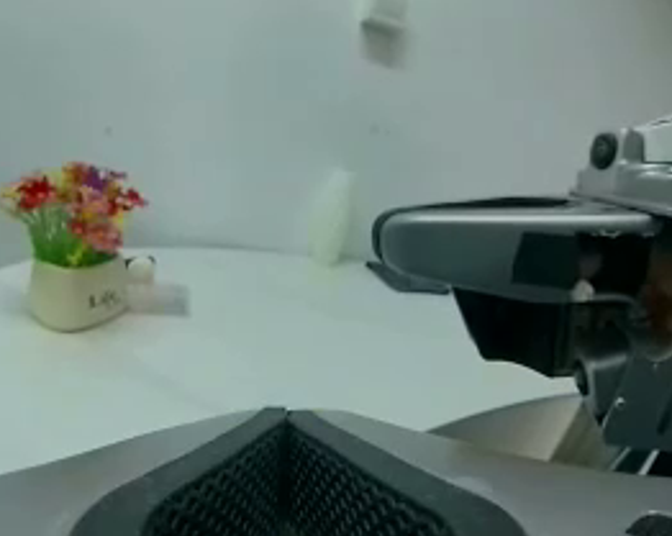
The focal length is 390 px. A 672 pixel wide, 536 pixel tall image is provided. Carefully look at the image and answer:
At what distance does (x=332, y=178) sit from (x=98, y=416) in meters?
0.649

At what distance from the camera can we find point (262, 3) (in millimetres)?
661

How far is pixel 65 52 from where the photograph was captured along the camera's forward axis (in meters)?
0.548

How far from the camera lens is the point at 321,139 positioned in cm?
81.4

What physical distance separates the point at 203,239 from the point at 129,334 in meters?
0.385

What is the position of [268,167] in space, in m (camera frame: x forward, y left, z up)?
(0.790, 0.142, 0.212)

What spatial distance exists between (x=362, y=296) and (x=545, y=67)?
2.879 feet

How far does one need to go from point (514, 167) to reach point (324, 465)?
114.5 cm

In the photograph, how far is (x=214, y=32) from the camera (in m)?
0.647

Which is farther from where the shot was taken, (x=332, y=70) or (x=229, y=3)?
(x=332, y=70)

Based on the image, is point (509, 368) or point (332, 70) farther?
point (332, 70)

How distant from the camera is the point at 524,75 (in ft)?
3.192

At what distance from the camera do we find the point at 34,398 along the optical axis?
0.957 feet

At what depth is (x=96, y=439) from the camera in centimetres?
28.2

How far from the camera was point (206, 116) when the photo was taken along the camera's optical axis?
703 millimetres

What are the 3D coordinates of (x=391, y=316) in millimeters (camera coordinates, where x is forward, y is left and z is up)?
(685, -97, -86)

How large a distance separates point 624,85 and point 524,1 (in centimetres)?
60.1

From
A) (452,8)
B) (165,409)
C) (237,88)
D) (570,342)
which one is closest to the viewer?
(570,342)

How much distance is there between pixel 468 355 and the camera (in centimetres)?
60.8

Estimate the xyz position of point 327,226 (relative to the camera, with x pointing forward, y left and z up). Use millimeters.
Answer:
(841, 18, 89)

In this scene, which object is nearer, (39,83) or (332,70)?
(39,83)

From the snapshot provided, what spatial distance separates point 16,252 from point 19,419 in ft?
1.829

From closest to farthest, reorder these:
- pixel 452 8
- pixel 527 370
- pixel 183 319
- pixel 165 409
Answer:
pixel 165 409 → pixel 183 319 → pixel 527 370 → pixel 452 8
